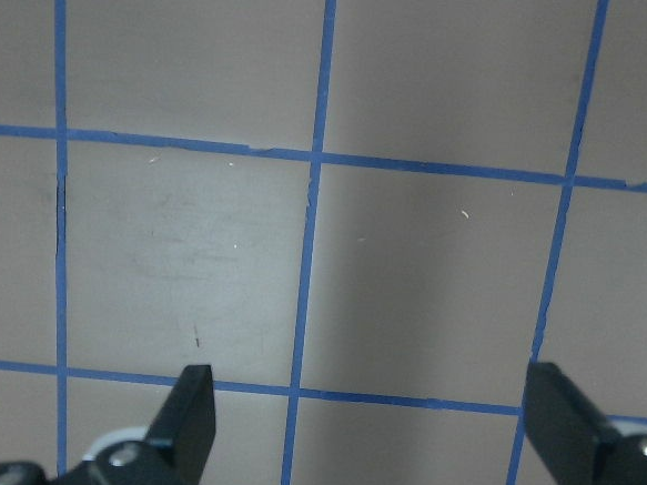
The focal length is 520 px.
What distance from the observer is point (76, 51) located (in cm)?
47.2

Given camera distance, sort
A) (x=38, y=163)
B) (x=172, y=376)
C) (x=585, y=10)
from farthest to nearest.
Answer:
(x=172, y=376) > (x=38, y=163) > (x=585, y=10)

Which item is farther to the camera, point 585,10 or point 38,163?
point 38,163

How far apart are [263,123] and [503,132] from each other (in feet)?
0.727

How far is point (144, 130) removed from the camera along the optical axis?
48.5cm

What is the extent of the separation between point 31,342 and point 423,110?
1.472 ft

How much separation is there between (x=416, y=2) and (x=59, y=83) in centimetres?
33.1

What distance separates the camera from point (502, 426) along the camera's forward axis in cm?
53.6

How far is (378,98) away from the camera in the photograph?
475 millimetres

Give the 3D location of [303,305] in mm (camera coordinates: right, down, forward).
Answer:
(-20, 63, 514)

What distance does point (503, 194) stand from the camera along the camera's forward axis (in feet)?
1.606

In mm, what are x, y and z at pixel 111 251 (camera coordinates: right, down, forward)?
(-206, 9, 507)

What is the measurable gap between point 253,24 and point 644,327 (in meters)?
0.477

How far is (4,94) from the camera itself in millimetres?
481

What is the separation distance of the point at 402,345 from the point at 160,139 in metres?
0.307

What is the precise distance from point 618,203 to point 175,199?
421 mm

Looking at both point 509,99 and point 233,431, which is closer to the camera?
point 509,99

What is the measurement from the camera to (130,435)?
52.5 centimetres

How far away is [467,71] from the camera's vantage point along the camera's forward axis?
469mm

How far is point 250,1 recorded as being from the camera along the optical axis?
18.15 inches

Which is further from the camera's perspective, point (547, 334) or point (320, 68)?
point (547, 334)

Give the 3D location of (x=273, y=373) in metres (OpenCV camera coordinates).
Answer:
(-0.051, 0.133, 0.528)

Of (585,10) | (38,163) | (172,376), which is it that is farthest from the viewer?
(172,376)
